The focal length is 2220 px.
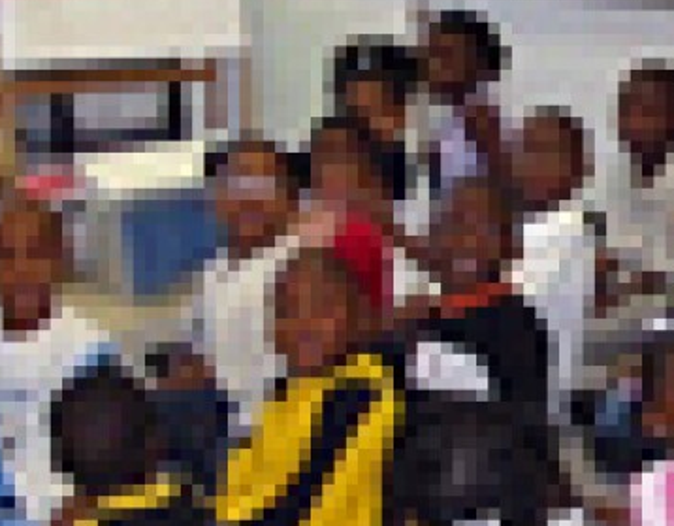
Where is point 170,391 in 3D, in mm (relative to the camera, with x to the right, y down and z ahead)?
(-268, 206, 3599)

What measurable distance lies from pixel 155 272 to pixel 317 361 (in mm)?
2844

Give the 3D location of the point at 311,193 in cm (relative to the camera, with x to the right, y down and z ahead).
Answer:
(-5, -13, 413)

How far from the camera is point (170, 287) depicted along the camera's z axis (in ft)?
19.5

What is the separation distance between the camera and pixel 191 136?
6641 mm

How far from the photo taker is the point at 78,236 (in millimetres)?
5979

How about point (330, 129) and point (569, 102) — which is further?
point (569, 102)

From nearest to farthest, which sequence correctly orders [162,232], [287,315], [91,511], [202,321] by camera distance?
1. [91,511]
2. [287,315]
3. [202,321]
4. [162,232]

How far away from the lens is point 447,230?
13.2 ft

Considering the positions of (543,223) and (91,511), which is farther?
(543,223)

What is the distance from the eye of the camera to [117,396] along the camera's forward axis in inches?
109

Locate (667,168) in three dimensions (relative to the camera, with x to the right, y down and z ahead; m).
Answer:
(0.70, -0.20, 4.69)

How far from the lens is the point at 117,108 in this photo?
6.90 m

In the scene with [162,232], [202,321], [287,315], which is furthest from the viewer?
[162,232]

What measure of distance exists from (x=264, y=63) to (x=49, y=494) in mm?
4235

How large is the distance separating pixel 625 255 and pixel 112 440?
189 cm

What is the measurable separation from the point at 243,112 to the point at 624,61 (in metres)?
1.34

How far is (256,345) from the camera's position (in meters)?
3.66

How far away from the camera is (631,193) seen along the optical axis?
15.2 feet

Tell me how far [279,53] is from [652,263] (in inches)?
110

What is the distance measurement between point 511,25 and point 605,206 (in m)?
1.84

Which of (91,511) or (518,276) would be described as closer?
(91,511)

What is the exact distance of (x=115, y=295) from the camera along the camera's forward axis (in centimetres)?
588
